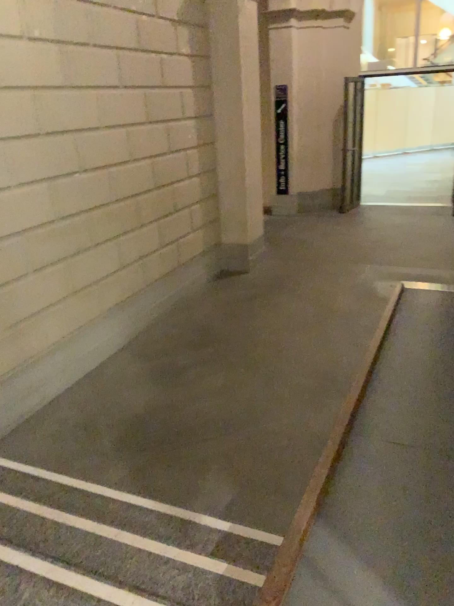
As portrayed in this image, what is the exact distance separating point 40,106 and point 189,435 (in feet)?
7.48

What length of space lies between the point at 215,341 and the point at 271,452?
61.3 inches

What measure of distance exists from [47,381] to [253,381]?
145 centimetres

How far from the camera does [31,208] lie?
322 centimetres

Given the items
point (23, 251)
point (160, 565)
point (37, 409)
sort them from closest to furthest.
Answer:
point (160, 565) < point (23, 251) < point (37, 409)

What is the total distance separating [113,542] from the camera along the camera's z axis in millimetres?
2055

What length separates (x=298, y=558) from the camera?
1.77 metres

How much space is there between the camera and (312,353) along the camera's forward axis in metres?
4.05

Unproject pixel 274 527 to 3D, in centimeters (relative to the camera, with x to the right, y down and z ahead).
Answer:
(22, 106, 237)

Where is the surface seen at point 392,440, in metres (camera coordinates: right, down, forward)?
(0.81, 0.68, 2.49)

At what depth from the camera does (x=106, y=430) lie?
10.5ft

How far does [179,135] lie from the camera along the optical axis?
497cm

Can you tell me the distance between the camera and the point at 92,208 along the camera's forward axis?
150 inches

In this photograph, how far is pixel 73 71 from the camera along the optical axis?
348cm

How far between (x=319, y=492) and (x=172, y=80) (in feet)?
13.2

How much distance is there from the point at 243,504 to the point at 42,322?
186 cm

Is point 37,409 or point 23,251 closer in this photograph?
point 23,251

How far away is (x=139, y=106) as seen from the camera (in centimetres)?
426

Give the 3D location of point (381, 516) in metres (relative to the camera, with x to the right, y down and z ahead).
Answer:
(0.60, 0.84, 1.98)

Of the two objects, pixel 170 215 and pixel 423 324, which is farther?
pixel 170 215

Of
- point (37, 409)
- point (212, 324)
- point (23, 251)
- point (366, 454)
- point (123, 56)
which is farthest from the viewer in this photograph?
point (212, 324)

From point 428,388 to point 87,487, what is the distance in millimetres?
2001

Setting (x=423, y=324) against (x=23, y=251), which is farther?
(x=423, y=324)
